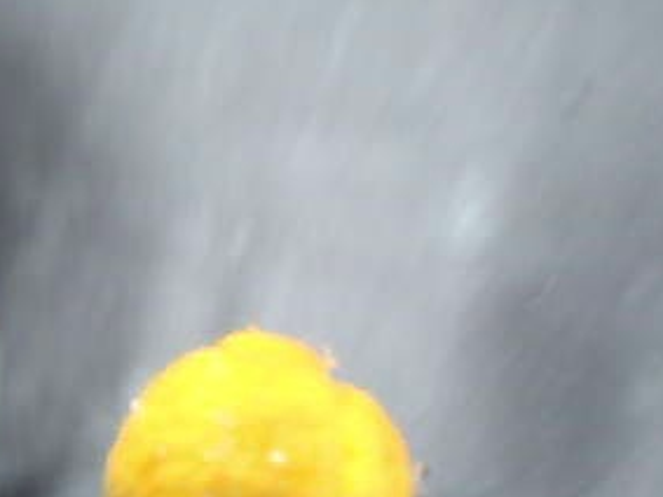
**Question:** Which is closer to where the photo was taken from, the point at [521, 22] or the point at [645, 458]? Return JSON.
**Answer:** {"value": "point at [645, 458]"}

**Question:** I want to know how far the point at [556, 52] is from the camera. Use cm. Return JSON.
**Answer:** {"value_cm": 37.0}

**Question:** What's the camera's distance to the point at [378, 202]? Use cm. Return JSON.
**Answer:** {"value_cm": 35.0}

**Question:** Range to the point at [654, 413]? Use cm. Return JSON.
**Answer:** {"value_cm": 32.7}

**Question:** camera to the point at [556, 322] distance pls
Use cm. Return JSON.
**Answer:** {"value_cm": 33.7}

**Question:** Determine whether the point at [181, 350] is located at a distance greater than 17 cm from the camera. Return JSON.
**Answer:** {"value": true}

